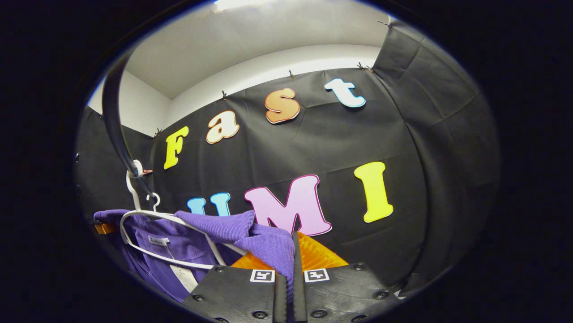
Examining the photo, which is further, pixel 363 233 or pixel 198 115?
pixel 198 115

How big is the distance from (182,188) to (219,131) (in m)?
0.47

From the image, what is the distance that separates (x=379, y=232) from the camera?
18.52 inches

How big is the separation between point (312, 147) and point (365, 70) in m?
0.88

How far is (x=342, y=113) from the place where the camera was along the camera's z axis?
2.144ft

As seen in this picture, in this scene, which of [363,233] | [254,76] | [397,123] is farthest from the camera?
[254,76]

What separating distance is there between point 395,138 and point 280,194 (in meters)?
0.64

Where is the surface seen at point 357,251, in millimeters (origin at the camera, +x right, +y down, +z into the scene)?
(311, 432, 467)

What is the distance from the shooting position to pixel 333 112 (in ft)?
2.18

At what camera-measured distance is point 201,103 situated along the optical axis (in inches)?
54.59

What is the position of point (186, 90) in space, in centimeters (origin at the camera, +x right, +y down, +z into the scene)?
(-168.6, -141.2, 160.8)

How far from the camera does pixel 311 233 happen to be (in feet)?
1.74

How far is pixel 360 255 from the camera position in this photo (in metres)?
0.46

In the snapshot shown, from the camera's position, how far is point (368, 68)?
740mm

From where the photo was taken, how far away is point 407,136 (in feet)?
1.78

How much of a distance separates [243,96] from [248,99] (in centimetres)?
5.8

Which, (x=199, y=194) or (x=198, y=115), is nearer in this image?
(x=199, y=194)

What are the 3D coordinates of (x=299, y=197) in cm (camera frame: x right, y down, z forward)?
(5.0, 14.9, 57.5)

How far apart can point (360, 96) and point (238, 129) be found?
73.8cm

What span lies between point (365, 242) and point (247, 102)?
1.07 m

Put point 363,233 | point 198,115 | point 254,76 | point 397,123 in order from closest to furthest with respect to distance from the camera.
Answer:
point 363,233
point 397,123
point 198,115
point 254,76

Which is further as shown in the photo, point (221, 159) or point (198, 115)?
point (198, 115)

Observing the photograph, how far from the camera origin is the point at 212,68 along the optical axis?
4.794 feet
